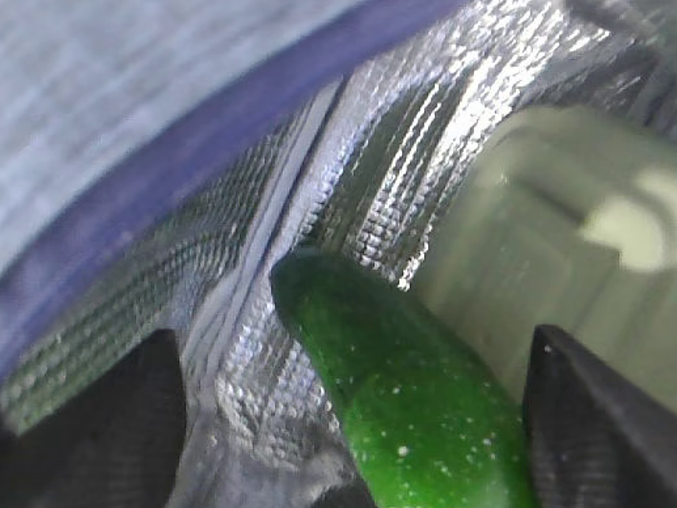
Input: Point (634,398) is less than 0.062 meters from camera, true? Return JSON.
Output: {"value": false}
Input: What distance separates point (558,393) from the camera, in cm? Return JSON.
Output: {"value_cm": 10.2}
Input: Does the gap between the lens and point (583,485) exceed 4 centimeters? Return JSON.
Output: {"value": true}
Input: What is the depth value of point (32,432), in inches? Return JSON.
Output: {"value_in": 3.3}
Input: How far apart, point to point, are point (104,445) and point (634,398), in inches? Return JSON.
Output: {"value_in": 2.9}
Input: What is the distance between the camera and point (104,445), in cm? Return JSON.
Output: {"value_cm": 8.8}
